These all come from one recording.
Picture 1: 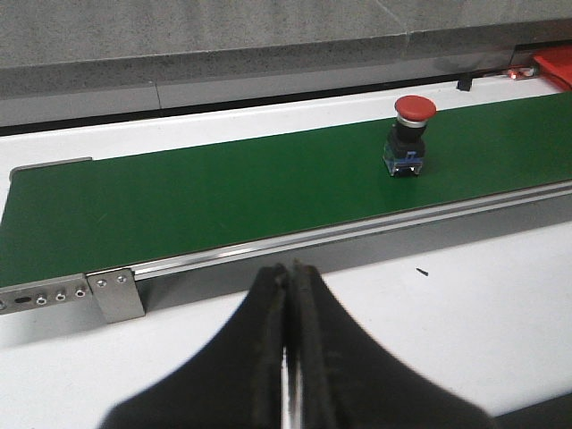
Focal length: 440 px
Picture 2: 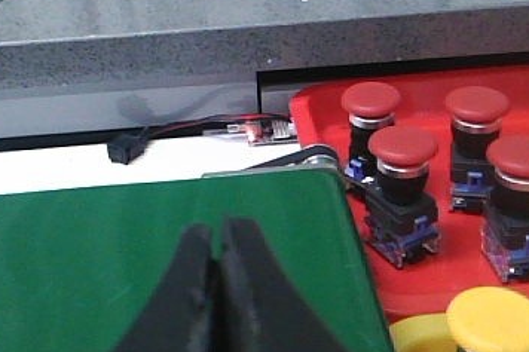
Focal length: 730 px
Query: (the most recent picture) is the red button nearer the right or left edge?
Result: right
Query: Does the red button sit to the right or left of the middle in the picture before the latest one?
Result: right
